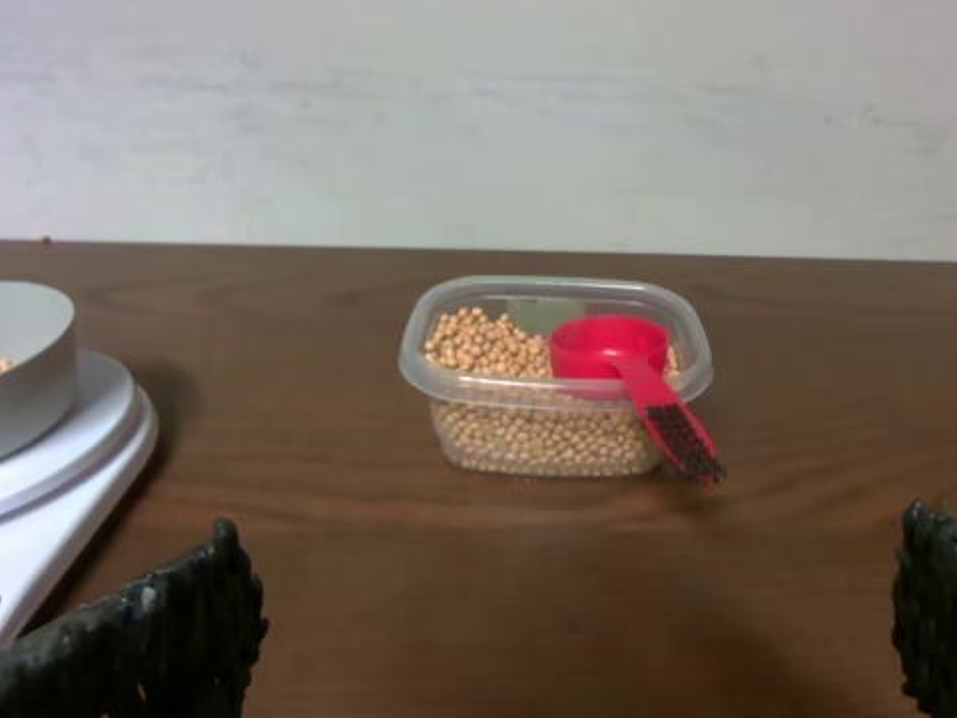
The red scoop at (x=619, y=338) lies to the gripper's right.
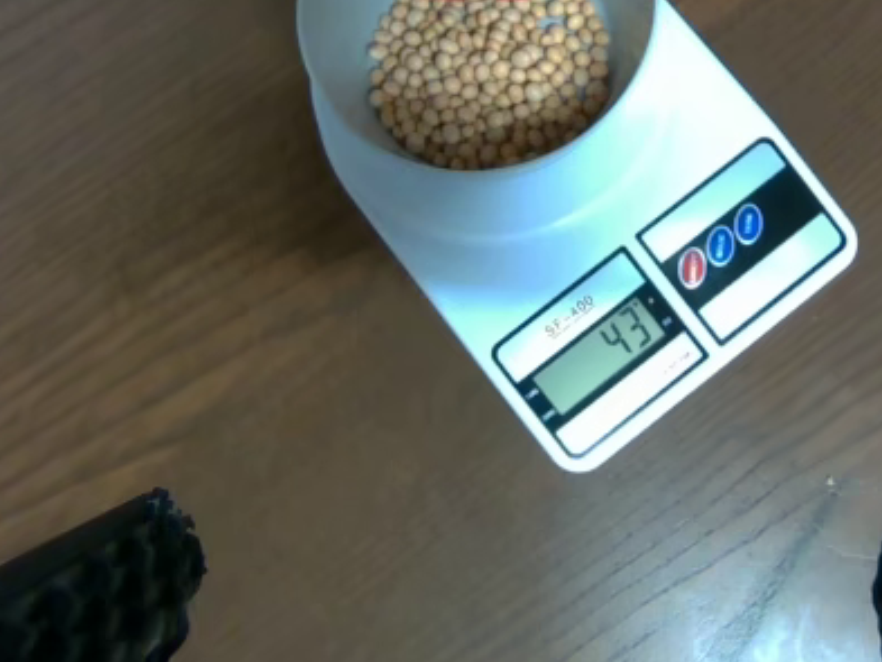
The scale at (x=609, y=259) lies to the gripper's right.
